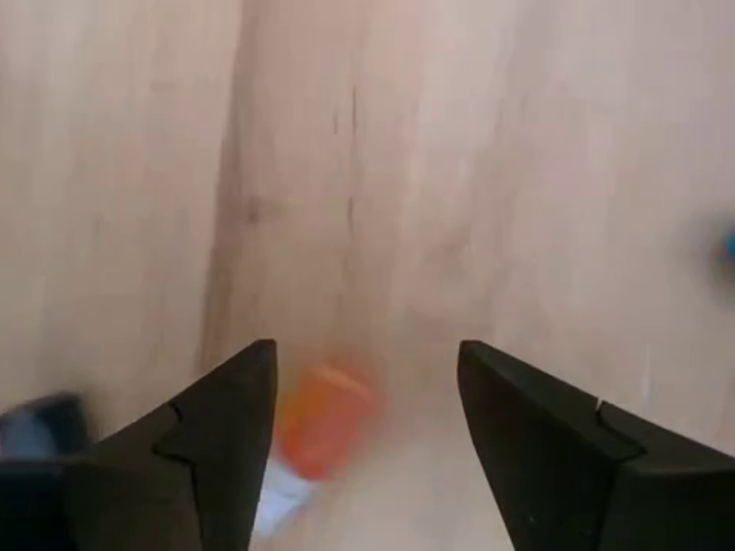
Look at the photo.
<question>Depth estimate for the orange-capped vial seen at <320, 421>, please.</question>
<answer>It's about 12.5 cm away.</answer>
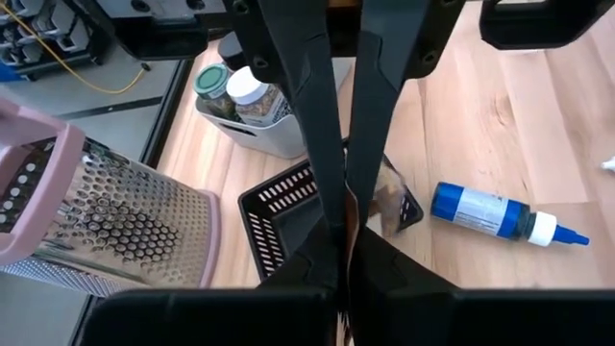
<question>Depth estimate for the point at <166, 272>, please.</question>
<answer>It's about 31.9 cm away.</answer>
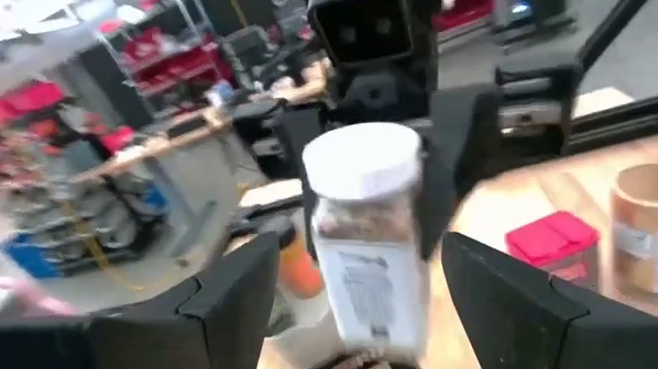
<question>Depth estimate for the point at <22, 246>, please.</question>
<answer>It's about 291.0 cm away.</answer>
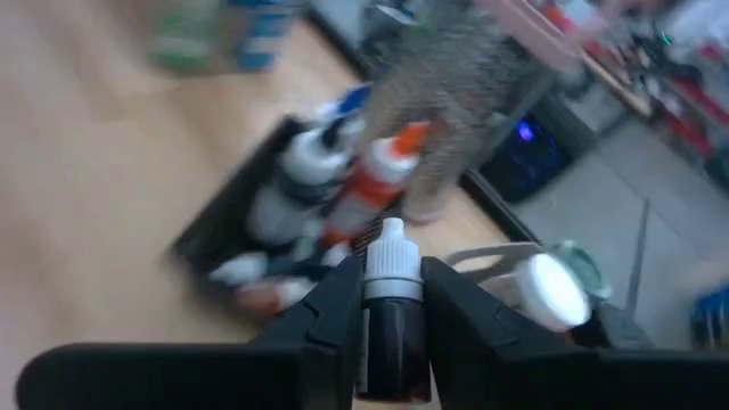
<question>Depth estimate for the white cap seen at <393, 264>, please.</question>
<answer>It's about 9.8 cm away.</answer>
